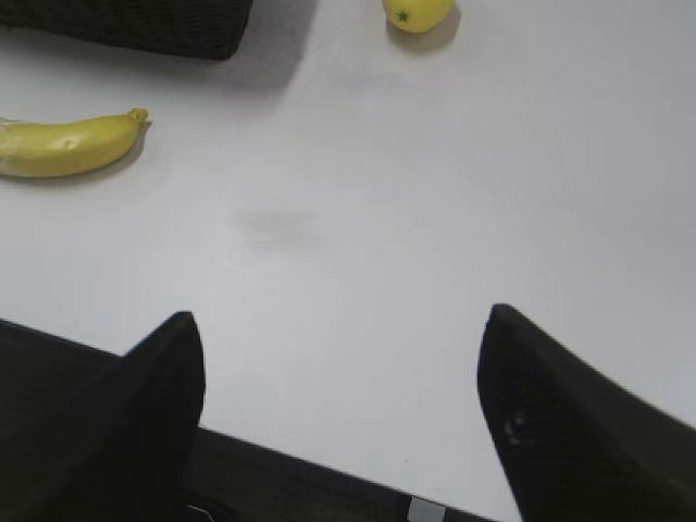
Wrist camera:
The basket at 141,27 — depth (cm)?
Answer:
39.3 cm
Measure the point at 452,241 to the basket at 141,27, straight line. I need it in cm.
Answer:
27.4 cm
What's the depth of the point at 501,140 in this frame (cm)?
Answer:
40.6 cm
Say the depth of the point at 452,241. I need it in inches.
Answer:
14.4 in
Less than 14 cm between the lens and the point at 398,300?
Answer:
nope
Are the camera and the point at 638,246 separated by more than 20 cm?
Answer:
yep
